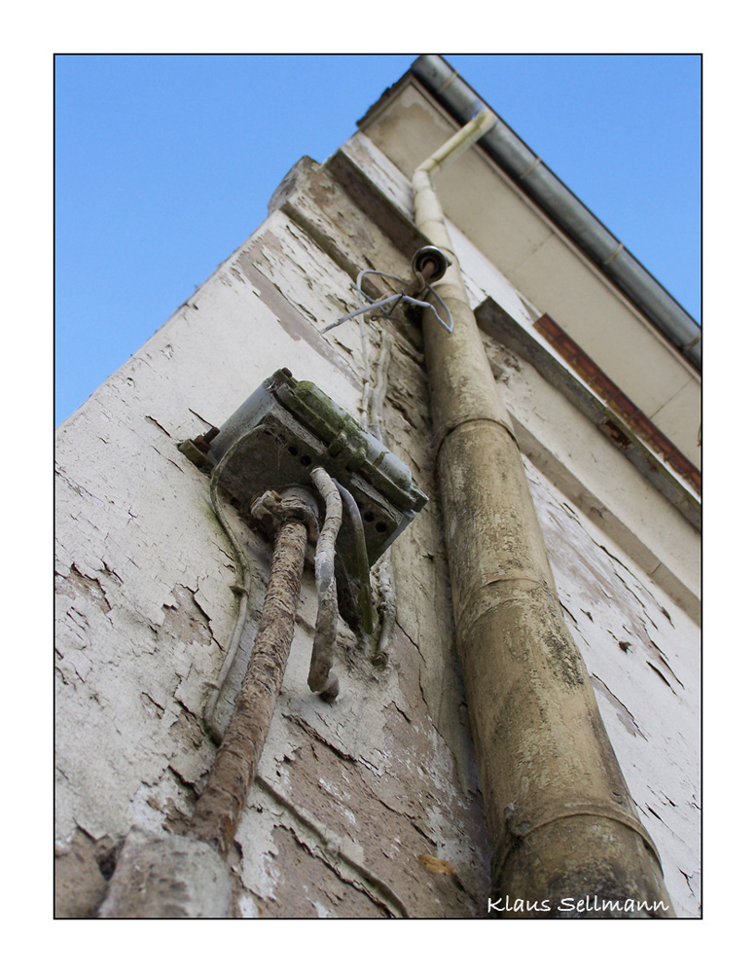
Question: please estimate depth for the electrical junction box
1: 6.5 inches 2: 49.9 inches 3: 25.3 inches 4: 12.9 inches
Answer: 2

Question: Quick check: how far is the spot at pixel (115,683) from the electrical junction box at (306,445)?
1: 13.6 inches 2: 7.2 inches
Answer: 1

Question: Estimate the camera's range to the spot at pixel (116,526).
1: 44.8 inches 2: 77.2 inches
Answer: 1

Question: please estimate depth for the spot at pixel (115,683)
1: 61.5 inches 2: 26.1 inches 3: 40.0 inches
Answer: 3

